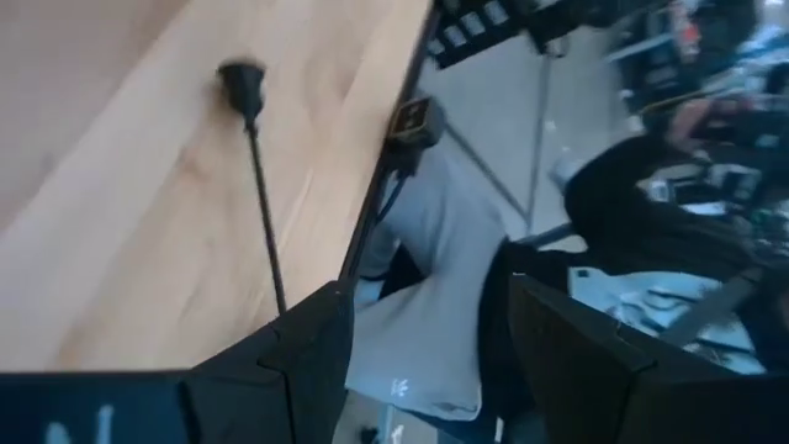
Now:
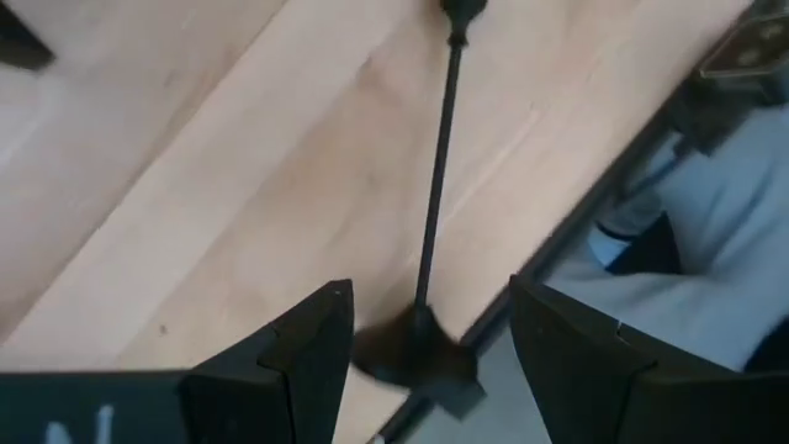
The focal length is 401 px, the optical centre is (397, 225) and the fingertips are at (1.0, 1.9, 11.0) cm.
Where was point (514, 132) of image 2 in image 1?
[301, 187]
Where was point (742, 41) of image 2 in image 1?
[403, 116]
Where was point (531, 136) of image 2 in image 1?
[312, 188]
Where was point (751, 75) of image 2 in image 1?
[414, 131]
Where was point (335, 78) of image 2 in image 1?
[158, 169]
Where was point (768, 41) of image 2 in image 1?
[414, 115]
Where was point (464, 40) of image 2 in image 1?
[254, 128]
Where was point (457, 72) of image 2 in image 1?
[254, 151]
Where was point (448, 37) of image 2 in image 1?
[243, 128]
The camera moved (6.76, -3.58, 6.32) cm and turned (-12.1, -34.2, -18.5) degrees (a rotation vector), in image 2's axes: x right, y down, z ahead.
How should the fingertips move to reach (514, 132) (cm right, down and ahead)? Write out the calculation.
Match in image 1: (301, 187)
Lens distortion: small
Corrected for the turn = (301, 187) rotated by (12.1, 34.2, 18.5) degrees = (582, 103)
Disparity in x = 582 - 514 = 68 px
Pixels from centre = 582 - 397 = 185 px
Depth = (focal length * move right - pixels from centre * move ahead) / disparity = (401 * 6.76 - 185 * 6.32) / 68 = (2710.76 - 1169.2) / 68 = 1541.56 / 68 = 22.7 cm
Right of the camera = (x - centre x) * depth / focal length = (514 - 397) * 22.7 / 401 = 6.6 cm
Down from the camera = (y - centre y) * depth / focal length = (132 - 225) * 22.7 / 401 = -5.3 cm
Offset = (right, down, depth) - fingertips = (6.6, -5.3, 22.7) - (1.0, 1.9, 11.0) = (5.6, -7.2, 11.7) cm
Would the fingertips close on that exact spot? no
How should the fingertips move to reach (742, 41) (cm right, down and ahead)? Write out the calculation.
Match in image 1: (403, 116)
Lens distortion: small, but there's too little parallax to triangulate reliably
Depth by eye: about 22.7 cm
Right of the camera: about 19.8 cm
Down from the camera: about -10.6 cm
Offset = (right, down, depth) - fingertips = (19.8, -10.6, 22.7) - (1.0, 1.9, 11.0) = (18.8, -12.5, 11.7) cm
Would the fingertips close on that exact spot? no
